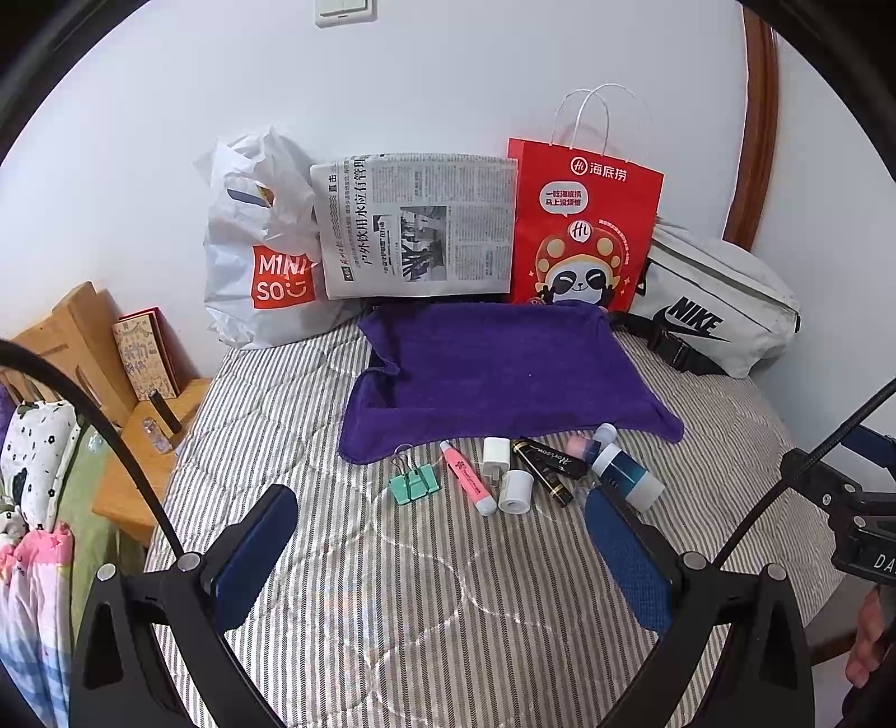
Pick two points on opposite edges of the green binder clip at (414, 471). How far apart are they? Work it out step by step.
Physical size ≈ 4.1 cm
Edge pixels: (389, 482), (431, 465)
Size in the image = sqrt((431 - 389)^2 + (482 - 465)^2) = 45 px
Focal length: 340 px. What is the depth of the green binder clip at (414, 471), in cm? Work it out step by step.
Depth = focal length * physical size / size in the image = 340 * 4.1 / 45 = 31.0 cm
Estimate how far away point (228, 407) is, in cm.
38.1
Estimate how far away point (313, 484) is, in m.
0.312
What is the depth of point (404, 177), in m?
0.377
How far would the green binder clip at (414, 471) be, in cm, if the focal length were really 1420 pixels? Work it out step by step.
Depth = focal length * physical size / size in the image = 1420 * 4.1 / 45 = 129.4 cm
